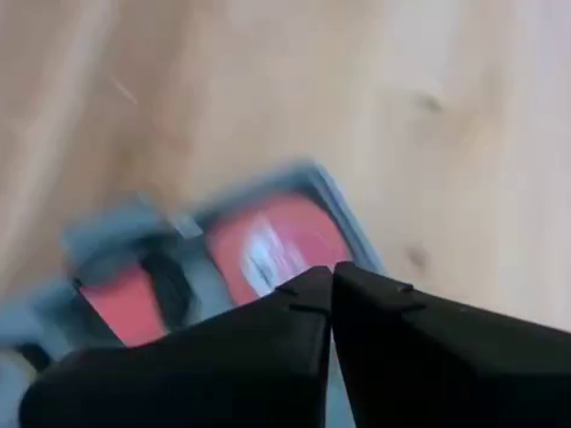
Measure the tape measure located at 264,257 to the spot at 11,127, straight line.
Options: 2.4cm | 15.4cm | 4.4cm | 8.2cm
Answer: 15.4cm
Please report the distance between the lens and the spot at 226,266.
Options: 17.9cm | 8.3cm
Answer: 17.9cm
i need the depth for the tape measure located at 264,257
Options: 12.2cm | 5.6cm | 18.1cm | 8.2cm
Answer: 18.1cm
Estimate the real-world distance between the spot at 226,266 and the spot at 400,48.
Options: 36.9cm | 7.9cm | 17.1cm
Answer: 17.1cm
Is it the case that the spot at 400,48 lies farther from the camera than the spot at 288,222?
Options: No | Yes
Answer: Yes
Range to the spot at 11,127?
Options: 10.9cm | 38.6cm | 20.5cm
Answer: 20.5cm
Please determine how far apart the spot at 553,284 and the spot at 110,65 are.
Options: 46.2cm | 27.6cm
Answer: 27.6cm
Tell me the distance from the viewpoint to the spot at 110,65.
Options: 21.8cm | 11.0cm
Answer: 21.8cm
